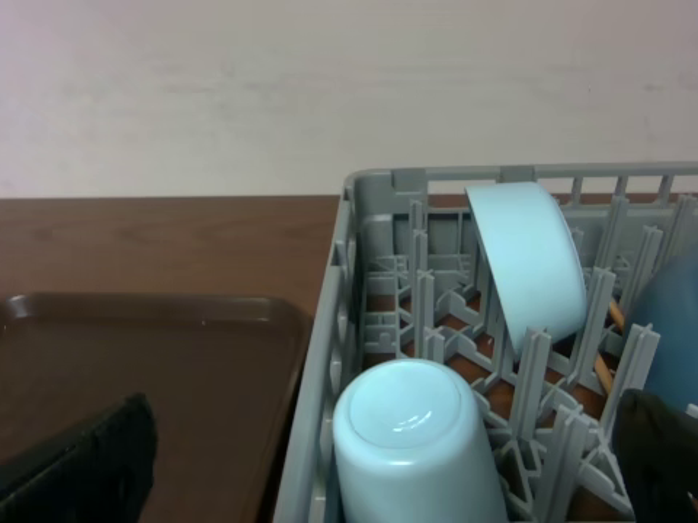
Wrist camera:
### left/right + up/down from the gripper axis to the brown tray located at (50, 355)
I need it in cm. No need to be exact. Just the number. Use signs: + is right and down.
(-25, 15)

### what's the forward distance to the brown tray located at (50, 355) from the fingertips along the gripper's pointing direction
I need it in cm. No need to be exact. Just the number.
23

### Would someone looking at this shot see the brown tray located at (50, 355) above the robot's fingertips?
yes

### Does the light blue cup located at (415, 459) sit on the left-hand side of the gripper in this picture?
no

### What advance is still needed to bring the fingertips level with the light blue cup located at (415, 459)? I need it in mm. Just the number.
45

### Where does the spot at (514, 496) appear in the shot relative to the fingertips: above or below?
below

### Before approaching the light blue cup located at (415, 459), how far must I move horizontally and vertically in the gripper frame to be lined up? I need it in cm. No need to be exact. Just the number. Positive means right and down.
(1, 6)

